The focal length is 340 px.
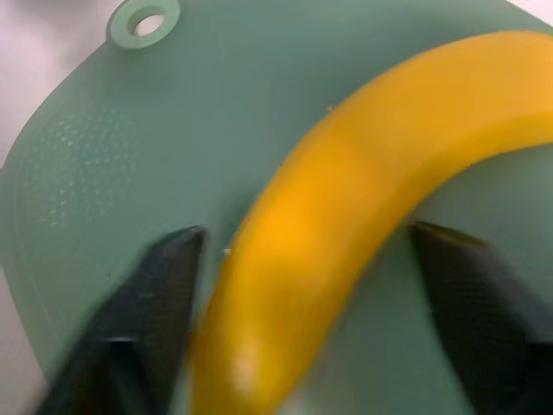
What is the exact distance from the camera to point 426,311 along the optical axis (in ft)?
0.268

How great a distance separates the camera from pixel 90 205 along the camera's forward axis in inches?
5.32

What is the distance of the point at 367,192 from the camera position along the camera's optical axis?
3.36 inches

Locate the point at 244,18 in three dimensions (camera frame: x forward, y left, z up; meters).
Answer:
(0.151, 0.012, 0.084)

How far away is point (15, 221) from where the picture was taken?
0.458ft

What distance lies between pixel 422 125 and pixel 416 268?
3.7cm

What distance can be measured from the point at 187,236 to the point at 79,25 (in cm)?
15.2

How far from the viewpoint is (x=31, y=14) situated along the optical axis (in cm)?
18.4

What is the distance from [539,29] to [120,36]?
0.174 m

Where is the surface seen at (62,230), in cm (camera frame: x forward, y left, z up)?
(13.3, 8.2, -0.9)

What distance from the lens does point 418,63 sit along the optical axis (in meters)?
0.095

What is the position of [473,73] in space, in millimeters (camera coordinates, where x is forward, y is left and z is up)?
(91, -54, 36)

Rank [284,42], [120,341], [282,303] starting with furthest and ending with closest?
[284,42] > [282,303] > [120,341]

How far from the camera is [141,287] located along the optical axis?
6.6 centimetres

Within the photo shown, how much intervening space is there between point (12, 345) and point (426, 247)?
14.3 cm

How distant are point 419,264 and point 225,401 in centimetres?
5.9

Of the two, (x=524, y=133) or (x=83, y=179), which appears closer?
(x=524, y=133)

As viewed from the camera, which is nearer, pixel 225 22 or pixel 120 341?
pixel 120 341

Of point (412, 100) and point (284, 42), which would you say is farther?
point (284, 42)

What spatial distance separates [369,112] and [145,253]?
0.219 ft

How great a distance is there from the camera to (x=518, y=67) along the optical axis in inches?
3.55

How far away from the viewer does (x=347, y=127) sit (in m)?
0.091

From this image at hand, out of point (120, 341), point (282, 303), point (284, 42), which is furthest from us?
point (284, 42)
